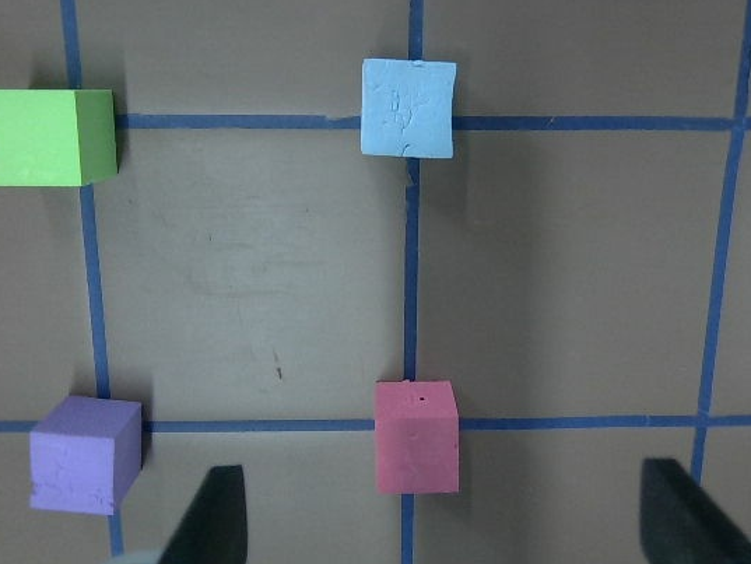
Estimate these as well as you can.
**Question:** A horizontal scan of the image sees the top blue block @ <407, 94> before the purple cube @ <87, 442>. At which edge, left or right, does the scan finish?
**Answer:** left

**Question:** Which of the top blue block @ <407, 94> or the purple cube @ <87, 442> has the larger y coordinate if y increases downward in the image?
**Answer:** the purple cube

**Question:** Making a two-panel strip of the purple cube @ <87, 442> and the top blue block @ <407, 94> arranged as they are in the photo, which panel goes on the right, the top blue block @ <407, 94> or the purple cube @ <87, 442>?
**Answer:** the top blue block

